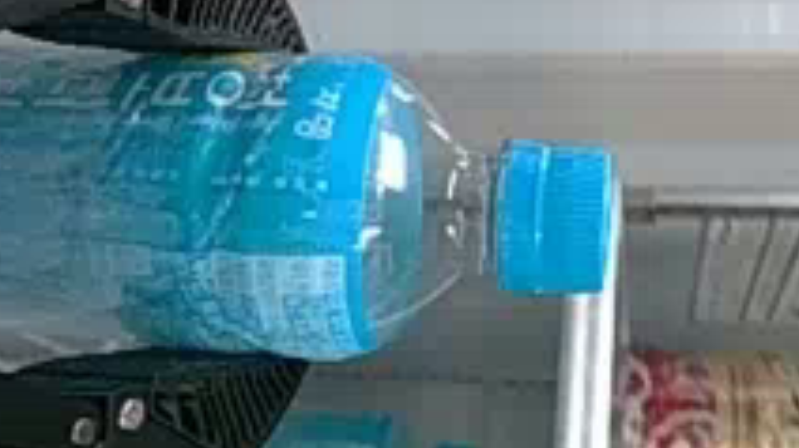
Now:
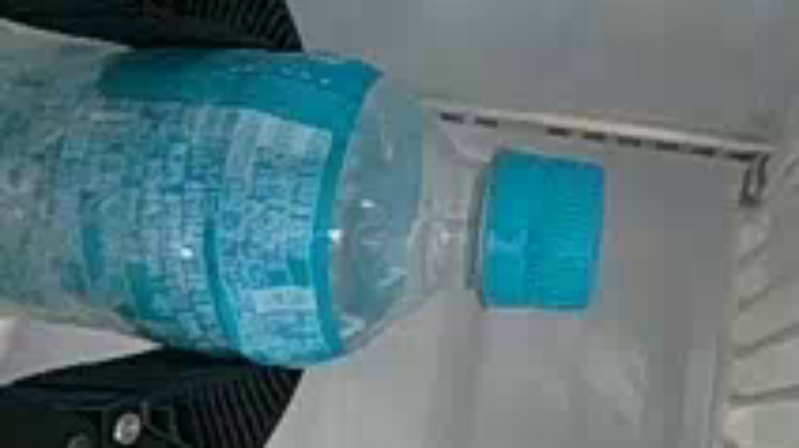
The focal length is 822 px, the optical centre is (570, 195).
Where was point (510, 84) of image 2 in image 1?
[481, 362]
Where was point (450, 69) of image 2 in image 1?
[449, 358]
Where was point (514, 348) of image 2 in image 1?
out of view
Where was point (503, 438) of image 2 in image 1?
out of view
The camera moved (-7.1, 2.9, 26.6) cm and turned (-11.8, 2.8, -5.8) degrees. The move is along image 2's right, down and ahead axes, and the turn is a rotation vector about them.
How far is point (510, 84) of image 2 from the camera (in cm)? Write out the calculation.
Same point in image 1: (481, 362)
Lens distortion: small
Without the rotation = (481, 362) rotated by (11.8, -2.8, 5.8) degrees = (434, 180)
Parallax in y = 180 - 84 = 96 px
Pixels from centre = 180 - 195 = -15 px
Depth = (focal length * move down - pixels from centre * move ahead) / parallax = (822 * 2.9 - (-15) * 26.6) / 96 = (2383.8 - (-399)) / 96 = 2782.8 / 96 = 29.0 cm
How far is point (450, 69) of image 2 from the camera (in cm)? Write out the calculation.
Same point in image 1: (449, 358)
Lens distortion: small
Without the rotation = (449, 358) rotated by (11.8, -2.8, 5.8) degrees = (403, 173)
Parallax in y = 173 - 69 = 104 px
Pixels from centre = 173 - 195 = -22 px
Depth = (focal length * move down - pixels from centre * move ahead) / parallax = (822 * 2.9 - (-22) * 26.6) / 104 = (2383.8 - (-585.2)) / 104 = 2969 / 104 = 28.5 cm
